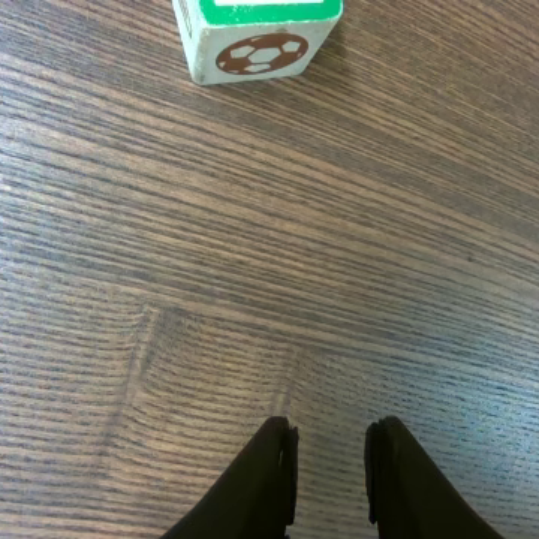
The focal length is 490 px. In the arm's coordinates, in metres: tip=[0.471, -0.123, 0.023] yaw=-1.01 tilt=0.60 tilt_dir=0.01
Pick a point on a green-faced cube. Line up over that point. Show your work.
Green-faced cube: at (253, 39)
Where the gripper would land: (290, 404)
Error right in the picture: about -0.016 m
Error up in the picture: about 0.083 m
Picture right, in the arm's axes = (cos(yaw), sin(yaw)) = (cos(-1.01), sin(-1.01)) = (0.532, -0.847)
Picture up, in the arm's axes = (-sin(yaw), cos(yaw)) = (0.847, 0.532)
Move = error right * picture right + error up * picture up = -0.016 * (0.532, -0.847) + 0.083 * (0.847, 0.532) = (0.062, 0.058) m
Goal = tip + move = (0.471, -0.123) + (0.062, 0.058) = (0.533, -0.065) m
Distance to move = sqrt(0.062^2 + 0.058^2) = 0.085 m
Already lined up (within 0.02 m)? 0.085 >= 0.02, so no
